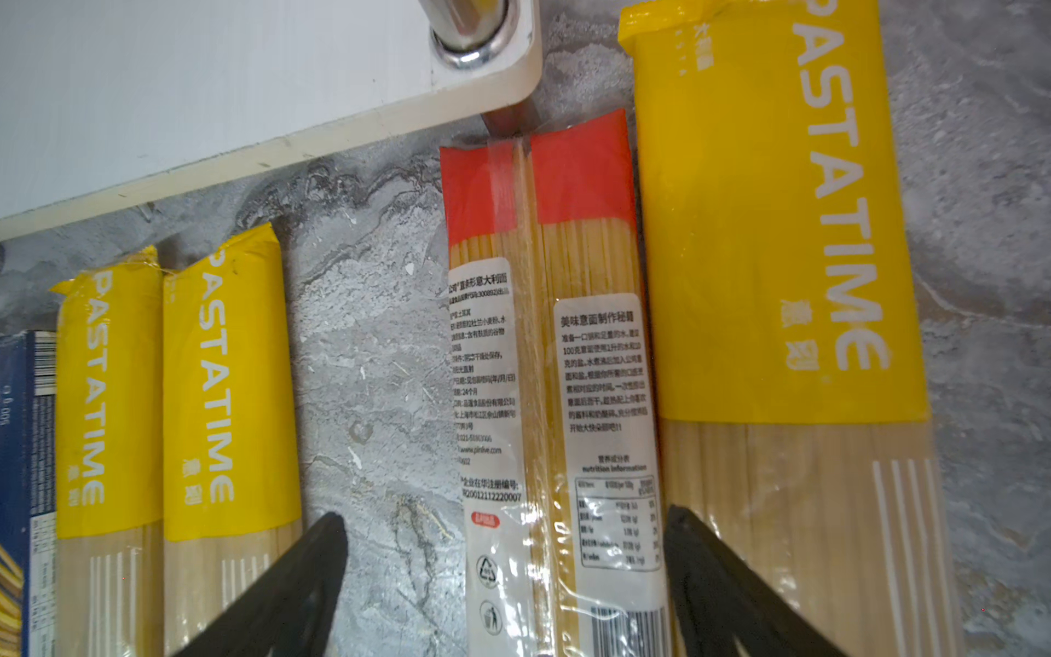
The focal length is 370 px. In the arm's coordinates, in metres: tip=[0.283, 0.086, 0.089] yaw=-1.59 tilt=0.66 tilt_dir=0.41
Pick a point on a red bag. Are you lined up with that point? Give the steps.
Red bag: at (534, 341)
Spot straight below the gripper: (535, 479)
Offset right in the picture: about 0.001 m
Offset up in the picture: about 0.049 m
Picture right, in the arm's axes = (cos(yaw), sin(yaw)) = (cos(-1.59), sin(-1.59)) = (-0.019, -1.000)
Picture up, in the arm's axes = (-sin(yaw), cos(yaw)) = (1.000, -0.019)
Move = offset right * picture right + offset up * picture up = 0.001 * (-0.019, -1.000) + 0.049 * (1.000, -0.019) = (0.049, -0.002) m
New position = tip + move = (0.283, 0.086) + (0.049, -0.002) = (0.332, 0.084) m
Distance to move = sqrt(0.049^2 + (-0.002)^2) = 0.049 m
Lined up (within 0.02 m)? 0.049 >= 0.02, so no
